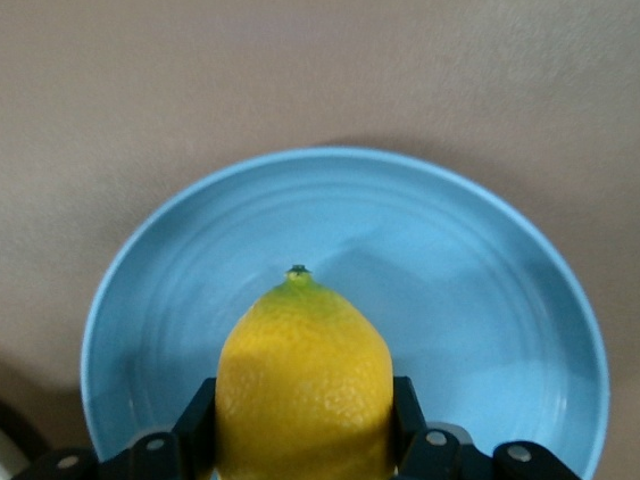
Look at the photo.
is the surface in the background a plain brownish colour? yes, it's a plain brownish surface.
Can you tell if the point at (66, 132) is closer to the camera than the point at (300, 300)? True or false? false
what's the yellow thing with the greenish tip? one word lemon
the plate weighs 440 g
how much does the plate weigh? the plate weighs 440 g.
What depth does the camera see the blue plate at (482, 300) at? Give it in centimeters. 16.1 cm
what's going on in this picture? a black gripper is holding a lemon over a blue plate on a plain brownish surface.
Distance between the lemon at (305, 397) and the point at (66, 132) please
Give it in centimeters. 14.0 cm
What's the camera's distance to the lemon at (305, 397)? Give it in centimeters. 12.1 cm
